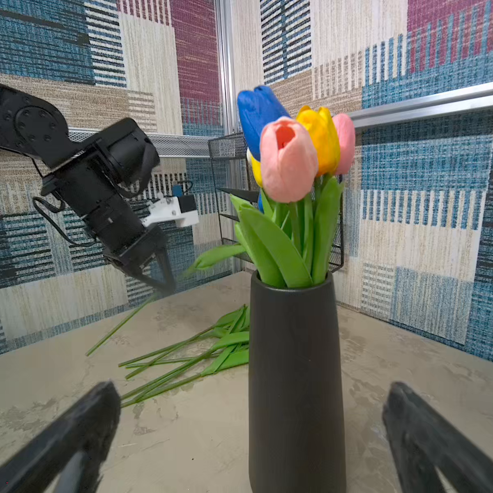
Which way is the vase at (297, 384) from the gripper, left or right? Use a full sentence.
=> With respect to the fingers, the vase at (297, 384) is located on the right.
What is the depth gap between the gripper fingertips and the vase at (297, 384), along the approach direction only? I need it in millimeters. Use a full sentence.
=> The approach depth from the fingertips to the vase at (297, 384) is about 86 millimeters.
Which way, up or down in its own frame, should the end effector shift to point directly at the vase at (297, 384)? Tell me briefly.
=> It's down.
